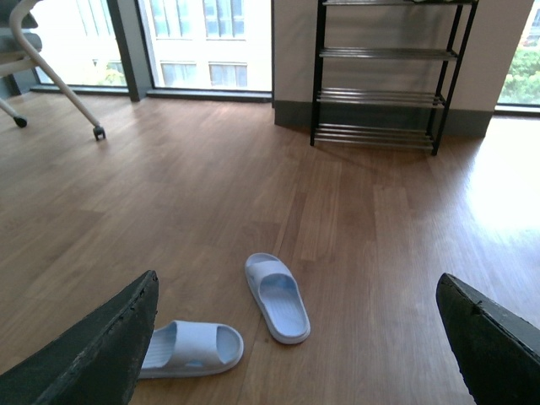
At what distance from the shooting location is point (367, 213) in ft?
3.31

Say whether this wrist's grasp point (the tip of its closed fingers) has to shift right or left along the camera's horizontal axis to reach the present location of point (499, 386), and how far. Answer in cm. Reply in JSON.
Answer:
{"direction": "right", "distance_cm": 4.4}

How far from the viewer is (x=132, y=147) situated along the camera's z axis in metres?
1.42

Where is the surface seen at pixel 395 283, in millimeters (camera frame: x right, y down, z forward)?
(285, 177, 763)

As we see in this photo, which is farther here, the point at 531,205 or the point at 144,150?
the point at 144,150

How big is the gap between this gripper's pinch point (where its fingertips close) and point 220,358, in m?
0.56

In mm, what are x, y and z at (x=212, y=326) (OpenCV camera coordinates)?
(-108, 224, 623)

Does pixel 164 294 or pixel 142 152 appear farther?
pixel 142 152

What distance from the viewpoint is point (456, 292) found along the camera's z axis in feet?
0.29

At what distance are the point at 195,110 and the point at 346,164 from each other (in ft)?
3.19

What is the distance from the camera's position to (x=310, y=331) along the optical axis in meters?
0.66

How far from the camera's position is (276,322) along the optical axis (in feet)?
2.19

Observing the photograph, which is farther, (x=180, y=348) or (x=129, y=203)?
(x=129, y=203)

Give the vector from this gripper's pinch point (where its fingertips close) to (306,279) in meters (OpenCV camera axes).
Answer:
(0.077, 0.147, 0.678)

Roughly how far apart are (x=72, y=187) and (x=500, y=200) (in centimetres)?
141.6

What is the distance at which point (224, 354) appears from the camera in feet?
1.97

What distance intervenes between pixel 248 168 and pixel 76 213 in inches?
23.11

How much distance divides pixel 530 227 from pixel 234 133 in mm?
1155

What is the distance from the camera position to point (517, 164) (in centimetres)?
129.7

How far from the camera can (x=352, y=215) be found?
3.270 ft

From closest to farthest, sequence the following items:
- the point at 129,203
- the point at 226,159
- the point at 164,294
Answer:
1. the point at 164,294
2. the point at 129,203
3. the point at 226,159

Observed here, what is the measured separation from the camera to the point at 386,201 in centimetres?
106.7

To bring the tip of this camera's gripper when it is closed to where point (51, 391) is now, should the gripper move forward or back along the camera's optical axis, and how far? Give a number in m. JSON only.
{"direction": "back", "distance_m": 0.043}

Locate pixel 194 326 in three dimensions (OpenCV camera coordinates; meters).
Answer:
(-0.138, 0.219, 0.613)

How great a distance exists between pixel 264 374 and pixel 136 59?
1.96 m

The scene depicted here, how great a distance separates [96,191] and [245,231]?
54.8 cm

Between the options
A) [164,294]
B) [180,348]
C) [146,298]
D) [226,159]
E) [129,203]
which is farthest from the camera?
[226,159]
